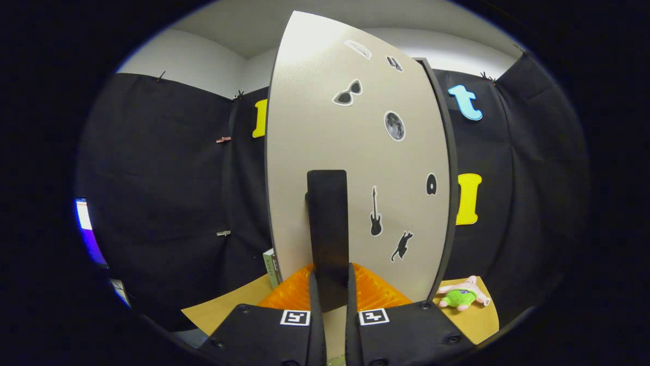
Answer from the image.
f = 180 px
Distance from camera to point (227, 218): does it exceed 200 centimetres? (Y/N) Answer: N
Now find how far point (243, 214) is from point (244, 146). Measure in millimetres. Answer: ~519 millimetres
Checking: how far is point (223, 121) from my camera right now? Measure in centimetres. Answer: Its depth is about 105.0 centimetres.
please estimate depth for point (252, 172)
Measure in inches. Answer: Somewhere near 41.8 inches.
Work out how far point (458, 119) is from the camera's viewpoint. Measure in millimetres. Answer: Somewhere near 705 millimetres.
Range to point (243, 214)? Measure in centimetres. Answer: Estimated at 110.7 centimetres.
